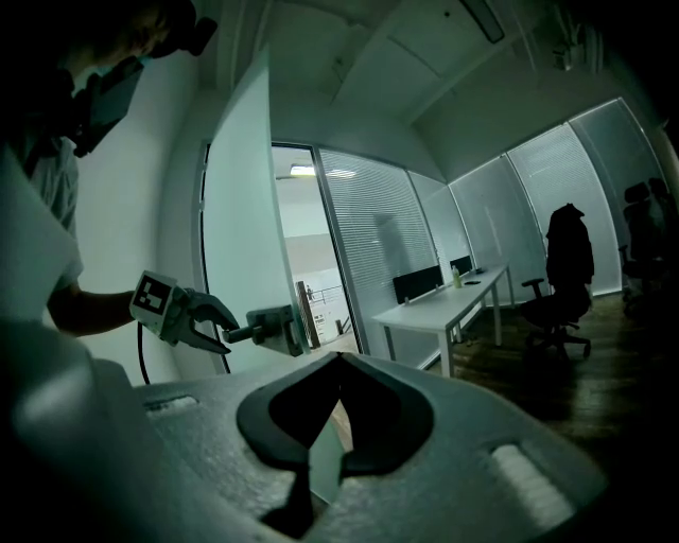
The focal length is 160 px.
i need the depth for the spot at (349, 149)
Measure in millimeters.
The spot at (349, 149) sits about 1361 millimeters away.
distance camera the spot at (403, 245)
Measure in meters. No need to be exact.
Its depth is about 1.46 meters.
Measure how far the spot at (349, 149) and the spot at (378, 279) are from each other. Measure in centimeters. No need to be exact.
131 centimeters
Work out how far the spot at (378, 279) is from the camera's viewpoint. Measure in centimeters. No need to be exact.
Approximately 126 centimeters.
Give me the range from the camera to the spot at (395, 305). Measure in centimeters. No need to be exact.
About 128 centimeters.
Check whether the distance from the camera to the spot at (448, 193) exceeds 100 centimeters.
yes
